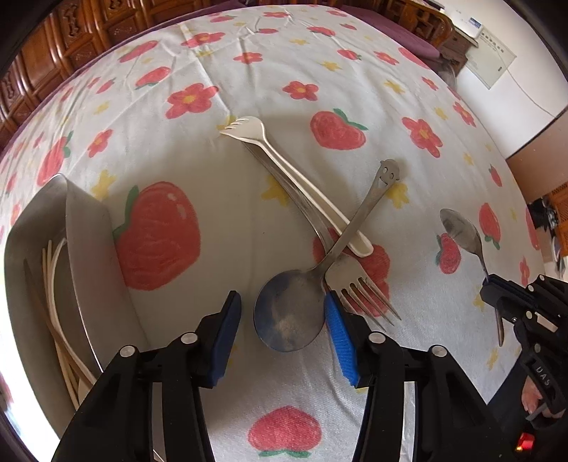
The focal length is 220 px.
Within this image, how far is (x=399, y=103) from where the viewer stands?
0.19m

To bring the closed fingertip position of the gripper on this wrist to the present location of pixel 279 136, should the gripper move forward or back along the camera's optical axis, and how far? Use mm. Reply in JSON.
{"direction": "forward", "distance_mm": 28}

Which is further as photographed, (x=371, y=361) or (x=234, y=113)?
(x=234, y=113)

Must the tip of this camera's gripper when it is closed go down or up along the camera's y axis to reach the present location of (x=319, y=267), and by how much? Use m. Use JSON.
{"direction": "up", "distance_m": 0.019}

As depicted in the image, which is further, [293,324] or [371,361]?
[293,324]

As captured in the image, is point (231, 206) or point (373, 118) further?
point (373, 118)

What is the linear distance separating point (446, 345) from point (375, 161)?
16.5cm

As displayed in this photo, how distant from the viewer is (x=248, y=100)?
16.8 centimetres

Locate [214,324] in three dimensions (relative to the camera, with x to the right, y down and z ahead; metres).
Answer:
(-0.032, 0.038, 0.093)

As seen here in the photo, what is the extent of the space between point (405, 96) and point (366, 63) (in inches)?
3.01

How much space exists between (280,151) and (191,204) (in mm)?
76

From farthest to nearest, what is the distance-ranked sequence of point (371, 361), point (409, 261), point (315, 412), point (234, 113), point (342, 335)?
1. point (234, 113)
2. point (409, 261)
3. point (315, 412)
4. point (342, 335)
5. point (371, 361)

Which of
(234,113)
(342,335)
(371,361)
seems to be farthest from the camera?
(234,113)

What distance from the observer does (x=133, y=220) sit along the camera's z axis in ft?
0.44

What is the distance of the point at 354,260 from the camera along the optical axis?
0.14 m

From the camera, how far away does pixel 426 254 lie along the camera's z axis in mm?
144

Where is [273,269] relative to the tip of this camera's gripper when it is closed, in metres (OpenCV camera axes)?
(-0.006, -0.018, 0.003)

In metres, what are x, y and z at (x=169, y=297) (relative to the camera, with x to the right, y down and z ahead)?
(-0.073, 0.035, 0.123)

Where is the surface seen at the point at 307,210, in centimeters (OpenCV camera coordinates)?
(1.6, -2.1, 14.4)

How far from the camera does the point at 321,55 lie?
0.20 m

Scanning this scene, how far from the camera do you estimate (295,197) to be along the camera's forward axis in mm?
146

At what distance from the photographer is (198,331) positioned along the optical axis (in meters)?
0.09

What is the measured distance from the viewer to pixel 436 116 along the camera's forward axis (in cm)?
19.4

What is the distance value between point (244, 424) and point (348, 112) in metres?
0.27

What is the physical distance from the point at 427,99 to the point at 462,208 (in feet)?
0.56

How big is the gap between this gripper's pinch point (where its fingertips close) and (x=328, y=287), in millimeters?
29

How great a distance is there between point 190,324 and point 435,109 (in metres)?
0.36
